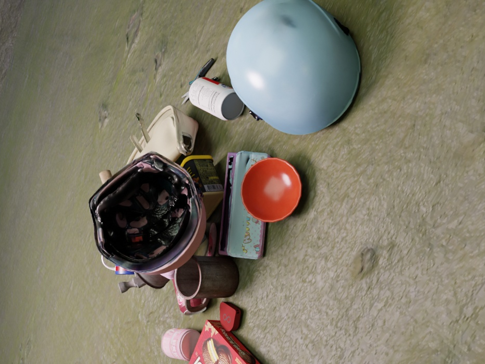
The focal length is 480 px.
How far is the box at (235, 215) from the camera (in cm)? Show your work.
Edges: (250, 151), (240, 258)
Real size across the view ≈ 22.0 cm
Size in the image = √((250 - 240)² + (258 - 151)²) = 107 px
Depth = focal length · real size / size in the image = 480 · 22.0 / 107 = 98.7 cm
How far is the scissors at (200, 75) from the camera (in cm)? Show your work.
Edges: (216, 60), (181, 97)
Real size across the view ≈ 12.3 cm
Size in the image = √((216 - 181)² + (97 - 60)²) = 51 px
Depth = focal length · real size / size in the image = 480 · 12.3 / 51 = 115.8 cm
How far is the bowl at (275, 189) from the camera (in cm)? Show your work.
Edges: (271, 157), (271, 222)
Real size across the view ≈ 12.3 cm
Size in the image = 222 - 157 = 65 px
Depth = focal length · real size / size in the image = 480 · 12.3 / 65 = 90.8 cm
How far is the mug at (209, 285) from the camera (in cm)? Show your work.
Edges: (172, 281), (239, 281)
Real size across the view ≈ 14.0 cm
Size in the image = 239 - 172 = 67 px
Depth = focal length · real size / size in the image = 480 · 14.0 / 67 = 100.3 cm
